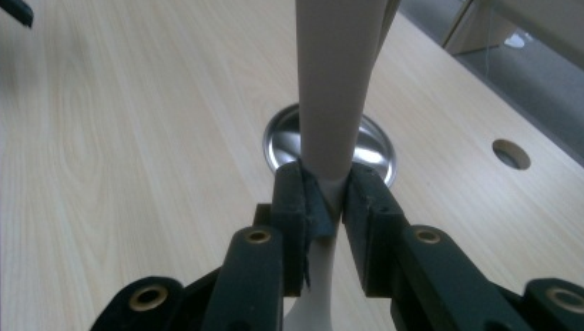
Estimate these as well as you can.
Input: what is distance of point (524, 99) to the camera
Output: Point (524, 99) sits about 164.6 centimetres away.
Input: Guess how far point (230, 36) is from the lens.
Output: Depth: 43.1 centimetres.
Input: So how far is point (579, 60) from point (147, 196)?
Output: Close to 173.3 centimetres.
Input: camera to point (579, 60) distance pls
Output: Depth: 128.1 centimetres.
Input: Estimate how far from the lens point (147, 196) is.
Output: It's 27.3 centimetres away.
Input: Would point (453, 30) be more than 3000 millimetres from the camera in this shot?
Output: nope
